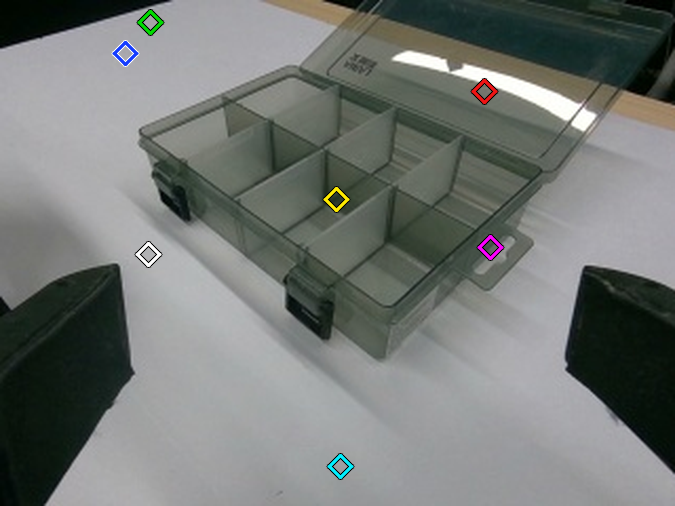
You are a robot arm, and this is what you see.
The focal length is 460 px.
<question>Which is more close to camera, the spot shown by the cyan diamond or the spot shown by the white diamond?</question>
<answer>It looks like the spot shown by the cyan diamond is nearer.</answer>
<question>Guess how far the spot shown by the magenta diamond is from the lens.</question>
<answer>Somewhere near 8.5 inches.</answer>
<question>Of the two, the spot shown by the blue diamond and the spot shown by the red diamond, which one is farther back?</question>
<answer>I'd go with the spot shown by the blue diamond.</answer>
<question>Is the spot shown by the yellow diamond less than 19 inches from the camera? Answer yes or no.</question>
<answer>Yes.</answer>
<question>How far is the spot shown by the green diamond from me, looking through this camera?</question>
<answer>Somewhere near 20.3 inches.</answer>
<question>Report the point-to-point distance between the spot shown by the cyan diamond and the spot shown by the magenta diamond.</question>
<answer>4.6 inches or so.</answer>
